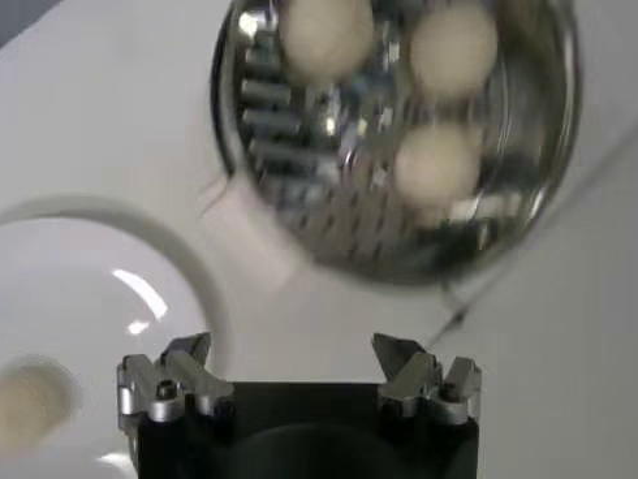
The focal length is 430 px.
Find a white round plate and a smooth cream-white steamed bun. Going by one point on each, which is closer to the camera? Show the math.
White round plate: at (52, 289), depth ≈ 45.3 cm
Smooth cream-white steamed bun: at (327, 27), depth ≈ 30.8 cm
Comparison: 30.8 < 45.3
Closer: smooth cream-white steamed bun
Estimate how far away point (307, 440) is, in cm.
13.2
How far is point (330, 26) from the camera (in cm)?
30.7
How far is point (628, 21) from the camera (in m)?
0.617
